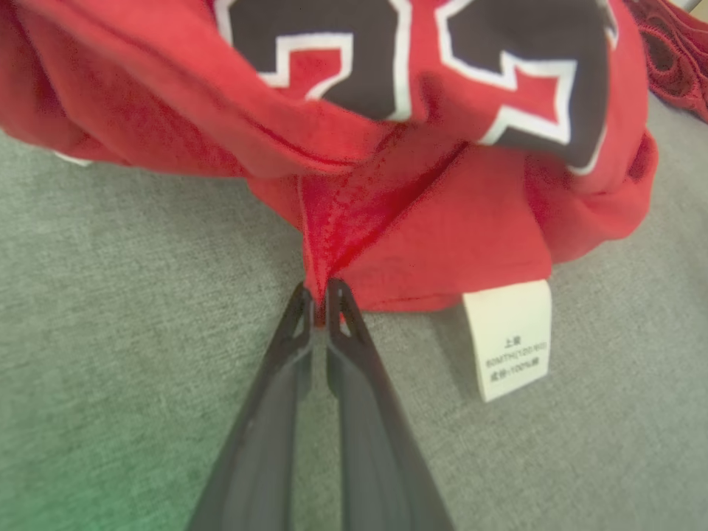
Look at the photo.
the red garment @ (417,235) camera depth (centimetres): 10
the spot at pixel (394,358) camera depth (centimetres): 11
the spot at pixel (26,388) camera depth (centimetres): 7
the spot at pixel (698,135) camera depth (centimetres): 34
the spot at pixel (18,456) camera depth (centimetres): 7
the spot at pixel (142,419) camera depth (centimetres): 8
